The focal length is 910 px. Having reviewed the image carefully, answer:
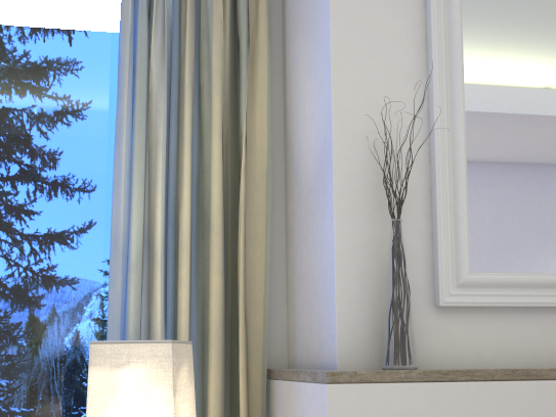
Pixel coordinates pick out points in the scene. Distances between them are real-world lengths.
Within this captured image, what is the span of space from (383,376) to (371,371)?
3 cm

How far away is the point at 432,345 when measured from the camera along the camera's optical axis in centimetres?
216

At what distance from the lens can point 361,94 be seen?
2.21 metres

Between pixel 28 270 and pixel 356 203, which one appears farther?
pixel 28 270

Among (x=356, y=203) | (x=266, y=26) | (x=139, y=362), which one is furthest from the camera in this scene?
(x=266, y=26)

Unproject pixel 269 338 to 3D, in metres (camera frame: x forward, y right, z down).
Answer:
(2.45, -0.02, 0.36)

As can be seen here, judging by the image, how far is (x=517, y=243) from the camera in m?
2.26

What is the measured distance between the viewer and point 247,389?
232 cm

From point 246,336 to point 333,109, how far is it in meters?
0.62

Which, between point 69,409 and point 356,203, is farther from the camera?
point 69,409

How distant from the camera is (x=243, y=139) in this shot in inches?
95.1

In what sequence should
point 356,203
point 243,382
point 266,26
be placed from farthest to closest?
point 266,26
point 243,382
point 356,203

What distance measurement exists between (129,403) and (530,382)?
0.92m

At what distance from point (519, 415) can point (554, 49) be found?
3.04ft

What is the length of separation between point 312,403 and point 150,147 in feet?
2.62

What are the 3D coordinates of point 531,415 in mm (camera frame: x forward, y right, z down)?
(2098, 583, 478)

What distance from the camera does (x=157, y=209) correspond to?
2.33m

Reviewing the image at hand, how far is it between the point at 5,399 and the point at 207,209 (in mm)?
727

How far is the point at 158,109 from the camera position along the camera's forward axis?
7.80 feet

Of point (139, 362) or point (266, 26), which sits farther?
point (266, 26)

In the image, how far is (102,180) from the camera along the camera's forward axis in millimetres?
2469

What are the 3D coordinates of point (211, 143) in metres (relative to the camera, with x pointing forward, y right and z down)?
(2.39, -0.18, -0.17)

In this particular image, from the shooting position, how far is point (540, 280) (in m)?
2.23
